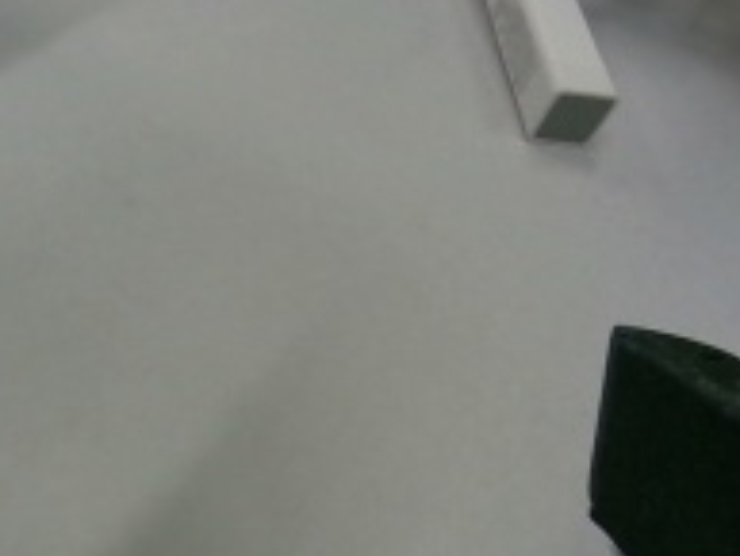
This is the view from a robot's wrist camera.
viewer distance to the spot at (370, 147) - 24.0 centimetres
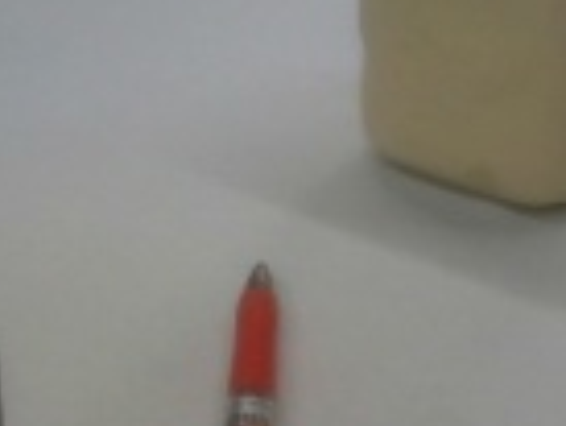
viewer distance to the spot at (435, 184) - 30.2 centimetres
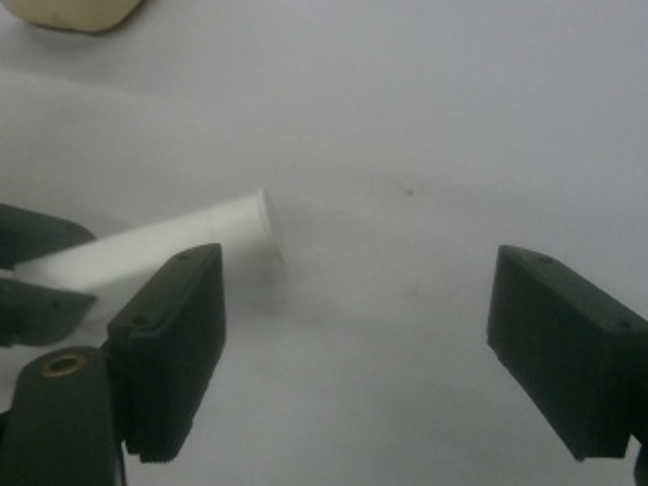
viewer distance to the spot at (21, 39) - 26.4 centimetres
